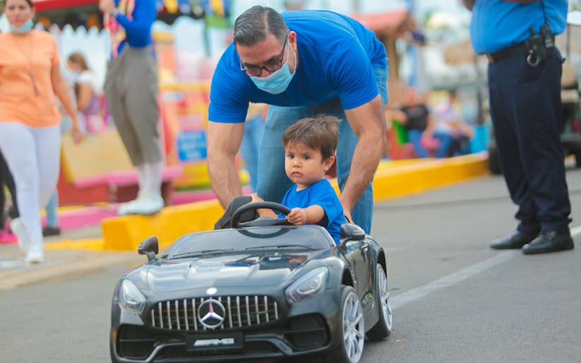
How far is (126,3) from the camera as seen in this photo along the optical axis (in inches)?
719

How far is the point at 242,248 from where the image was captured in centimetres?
878

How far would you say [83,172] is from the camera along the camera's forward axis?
88.8 feet

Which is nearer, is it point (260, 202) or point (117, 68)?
point (260, 202)

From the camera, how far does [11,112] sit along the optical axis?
1584cm

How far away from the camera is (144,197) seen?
1902 cm

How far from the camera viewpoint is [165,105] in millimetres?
28687

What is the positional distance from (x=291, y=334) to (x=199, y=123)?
73.9 feet

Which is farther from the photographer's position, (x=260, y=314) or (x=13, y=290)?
(x=13, y=290)

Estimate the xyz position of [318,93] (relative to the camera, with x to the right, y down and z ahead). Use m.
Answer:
(0.16, -0.49, 10.77)

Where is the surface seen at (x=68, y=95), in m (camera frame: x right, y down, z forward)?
(-1.96, -0.76, 17.06)

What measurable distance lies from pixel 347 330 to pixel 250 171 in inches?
633

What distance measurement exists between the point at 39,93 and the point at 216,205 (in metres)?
5.16

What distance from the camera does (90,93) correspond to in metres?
26.9

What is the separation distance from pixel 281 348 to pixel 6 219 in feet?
48.6

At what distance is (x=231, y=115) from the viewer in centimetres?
1087

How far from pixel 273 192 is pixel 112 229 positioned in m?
7.53

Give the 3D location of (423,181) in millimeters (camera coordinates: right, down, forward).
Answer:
(2120, -6, 30781)

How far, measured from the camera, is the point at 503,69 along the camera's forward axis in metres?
14.7

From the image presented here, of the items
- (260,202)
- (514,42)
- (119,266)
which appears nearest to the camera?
(260,202)

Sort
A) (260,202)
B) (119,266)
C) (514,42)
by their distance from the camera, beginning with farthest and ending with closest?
1. (119,266)
2. (514,42)
3. (260,202)

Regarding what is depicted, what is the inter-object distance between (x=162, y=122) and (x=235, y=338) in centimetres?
2113

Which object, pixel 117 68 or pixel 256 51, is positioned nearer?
pixel 256 51
